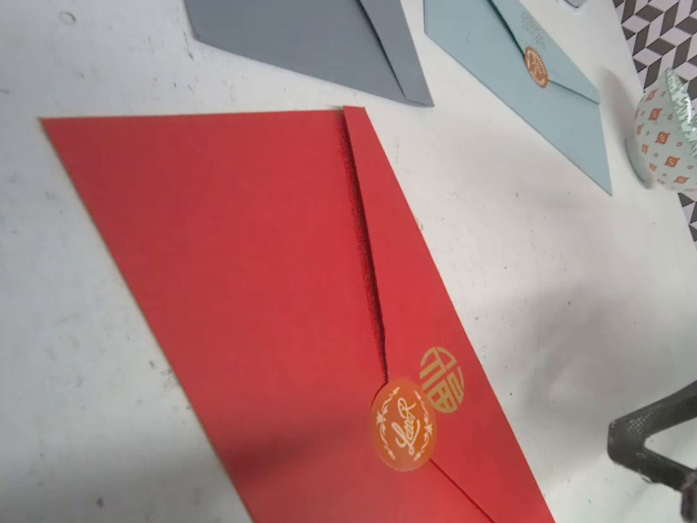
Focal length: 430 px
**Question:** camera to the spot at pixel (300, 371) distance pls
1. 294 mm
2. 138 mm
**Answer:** 2

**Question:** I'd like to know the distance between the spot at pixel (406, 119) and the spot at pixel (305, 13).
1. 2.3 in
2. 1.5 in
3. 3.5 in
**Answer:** 1

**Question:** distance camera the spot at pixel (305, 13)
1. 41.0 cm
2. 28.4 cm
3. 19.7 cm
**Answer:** 3

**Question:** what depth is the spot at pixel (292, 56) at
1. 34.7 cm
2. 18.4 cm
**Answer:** 2

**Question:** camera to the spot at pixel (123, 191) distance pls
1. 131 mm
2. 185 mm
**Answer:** 1

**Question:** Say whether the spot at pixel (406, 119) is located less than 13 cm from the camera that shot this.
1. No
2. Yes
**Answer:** 1

